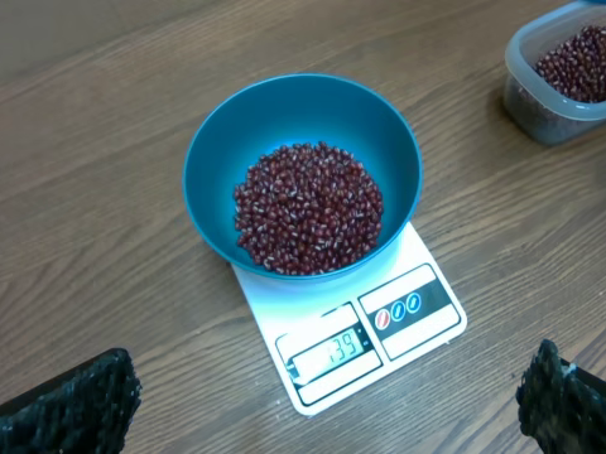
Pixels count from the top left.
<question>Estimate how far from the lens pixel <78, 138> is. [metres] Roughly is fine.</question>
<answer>Roughly 0.45 m.</answer>
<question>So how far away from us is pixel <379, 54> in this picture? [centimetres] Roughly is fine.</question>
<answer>About 47 cm.</answer>
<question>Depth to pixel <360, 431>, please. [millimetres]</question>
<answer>I'd say 309 mm.</answer>
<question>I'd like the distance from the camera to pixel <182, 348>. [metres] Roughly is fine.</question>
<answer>Close to 0.35 m.</answer>
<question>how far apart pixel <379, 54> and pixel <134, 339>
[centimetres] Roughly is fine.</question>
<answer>Somewhere around 39 cm.</answer>
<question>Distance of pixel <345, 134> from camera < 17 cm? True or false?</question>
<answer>false</answer>
